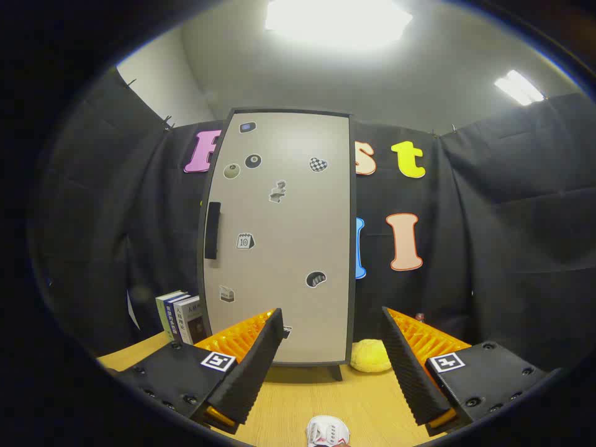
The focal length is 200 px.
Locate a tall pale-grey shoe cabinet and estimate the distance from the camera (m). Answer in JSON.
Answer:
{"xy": [283, 236], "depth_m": 0.470}

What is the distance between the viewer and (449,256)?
73.2 cm

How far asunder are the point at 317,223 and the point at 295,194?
99 millimetres

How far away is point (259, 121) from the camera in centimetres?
53.6

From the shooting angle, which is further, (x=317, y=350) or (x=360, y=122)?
(x=360, y=122)

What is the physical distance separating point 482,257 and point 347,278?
0.685 m

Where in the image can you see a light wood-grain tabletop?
(301, 403)

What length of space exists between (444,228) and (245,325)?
0.976 metres

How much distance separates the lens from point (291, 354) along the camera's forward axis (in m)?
0.415

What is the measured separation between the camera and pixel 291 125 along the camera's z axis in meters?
0.533

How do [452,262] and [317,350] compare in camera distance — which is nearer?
[317,350]

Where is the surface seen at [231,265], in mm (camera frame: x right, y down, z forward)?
(-158, 109, 453)

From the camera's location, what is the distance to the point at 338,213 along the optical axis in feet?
1.572

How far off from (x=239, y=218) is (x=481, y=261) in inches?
37.43

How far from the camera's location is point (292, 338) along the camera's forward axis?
0.425 meters

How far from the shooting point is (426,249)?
81.0 centimetres

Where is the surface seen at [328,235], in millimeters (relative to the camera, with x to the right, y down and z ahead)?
(70, 32, 471)

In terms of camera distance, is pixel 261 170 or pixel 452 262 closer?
pixel 261 170

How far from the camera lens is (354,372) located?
47.9 centimetres
